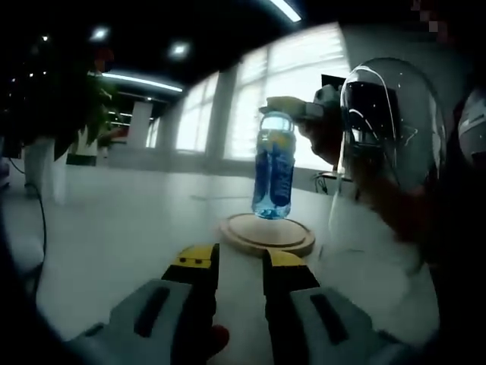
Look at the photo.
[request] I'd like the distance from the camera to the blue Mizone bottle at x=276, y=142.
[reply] 24.5 centimeters
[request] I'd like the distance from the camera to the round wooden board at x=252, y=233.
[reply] 24.8 centimeters
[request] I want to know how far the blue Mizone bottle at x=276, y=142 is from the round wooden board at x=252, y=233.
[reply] 15.0 centimeters
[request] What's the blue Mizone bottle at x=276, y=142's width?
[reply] 6.1 centimeters
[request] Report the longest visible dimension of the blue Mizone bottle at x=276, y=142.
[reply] 17.6 centimeters
